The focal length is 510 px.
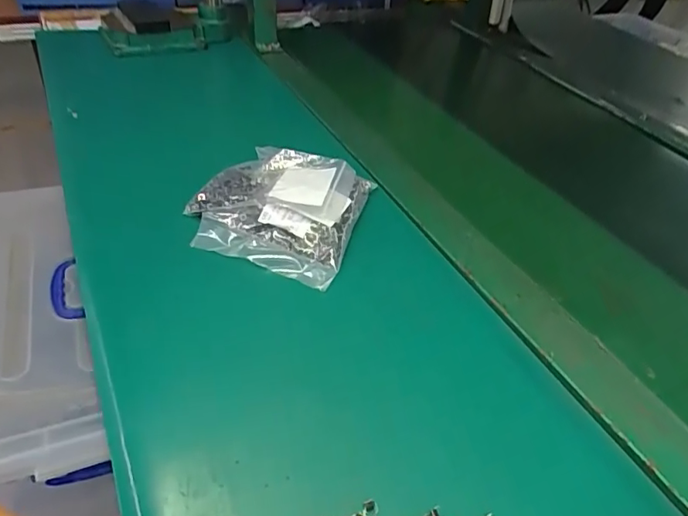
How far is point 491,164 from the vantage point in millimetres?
1347

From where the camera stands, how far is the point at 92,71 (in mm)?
816

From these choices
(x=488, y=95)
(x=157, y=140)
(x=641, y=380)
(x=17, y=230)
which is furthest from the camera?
(x=488, y=95)

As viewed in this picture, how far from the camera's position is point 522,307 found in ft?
1.417

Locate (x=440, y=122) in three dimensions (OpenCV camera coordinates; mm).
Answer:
(227, -320, 1203)

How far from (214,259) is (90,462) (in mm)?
411

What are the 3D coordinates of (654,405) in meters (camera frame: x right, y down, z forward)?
(0.222, 0.106, 0.365)

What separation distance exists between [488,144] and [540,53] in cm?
25.7

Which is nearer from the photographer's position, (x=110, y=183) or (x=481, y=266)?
(x=481, y=266)

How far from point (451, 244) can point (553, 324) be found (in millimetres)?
115

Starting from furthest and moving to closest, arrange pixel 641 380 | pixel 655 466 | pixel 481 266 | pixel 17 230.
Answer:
pixel 17 230
pixel 481 266
pixel 641 380
pixel 655 466

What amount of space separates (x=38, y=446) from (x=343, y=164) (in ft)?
1.783

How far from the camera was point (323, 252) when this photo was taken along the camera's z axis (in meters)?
0.449

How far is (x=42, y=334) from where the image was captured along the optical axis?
82.7cm

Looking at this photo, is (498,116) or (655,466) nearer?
(655,466)

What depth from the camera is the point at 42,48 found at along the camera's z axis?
777 mm

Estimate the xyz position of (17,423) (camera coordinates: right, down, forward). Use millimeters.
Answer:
(-434, 220, 677)

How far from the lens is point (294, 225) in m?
0.457

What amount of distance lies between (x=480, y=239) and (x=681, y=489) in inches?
9.27

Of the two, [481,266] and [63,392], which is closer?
[481,266]

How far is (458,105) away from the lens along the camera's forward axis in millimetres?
1189

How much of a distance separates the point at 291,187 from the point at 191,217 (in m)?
0.097

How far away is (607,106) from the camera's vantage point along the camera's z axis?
0.787 meters
